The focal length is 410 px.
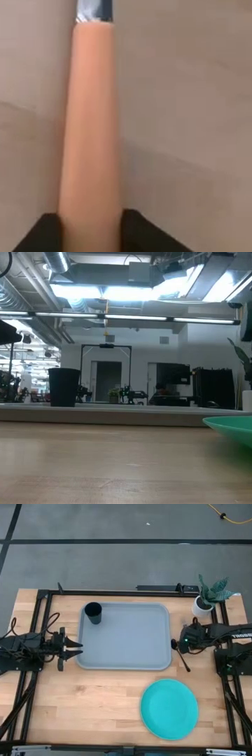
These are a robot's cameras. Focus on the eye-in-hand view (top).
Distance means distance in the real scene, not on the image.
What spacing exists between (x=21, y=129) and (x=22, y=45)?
0.074 feet

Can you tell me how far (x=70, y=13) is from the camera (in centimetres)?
11.1

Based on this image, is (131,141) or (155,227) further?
(131,141)

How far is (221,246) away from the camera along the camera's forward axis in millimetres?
120

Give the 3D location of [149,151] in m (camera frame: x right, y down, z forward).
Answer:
(0.006, 0.007, 0.116)

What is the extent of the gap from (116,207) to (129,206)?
13mm

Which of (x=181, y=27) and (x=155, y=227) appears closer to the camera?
(x=155, y=227)

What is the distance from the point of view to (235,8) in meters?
0.121

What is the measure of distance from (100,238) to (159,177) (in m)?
0.027

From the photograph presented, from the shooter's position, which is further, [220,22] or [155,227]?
[220,22]

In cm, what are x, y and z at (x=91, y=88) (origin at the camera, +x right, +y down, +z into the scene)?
(-0.9, -1.0, 10.7)

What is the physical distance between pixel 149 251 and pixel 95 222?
2.2cm

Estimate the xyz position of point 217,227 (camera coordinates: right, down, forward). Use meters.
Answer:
(0.026, 0.029, 0.120)

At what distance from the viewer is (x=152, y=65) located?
116mm

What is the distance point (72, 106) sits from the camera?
10.7cm

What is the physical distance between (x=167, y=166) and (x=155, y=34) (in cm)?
3.7

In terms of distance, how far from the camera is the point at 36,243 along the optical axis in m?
0.080

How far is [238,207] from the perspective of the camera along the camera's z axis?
12.2 centimetres

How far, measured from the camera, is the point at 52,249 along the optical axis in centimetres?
7.7

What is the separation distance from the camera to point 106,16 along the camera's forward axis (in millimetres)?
112
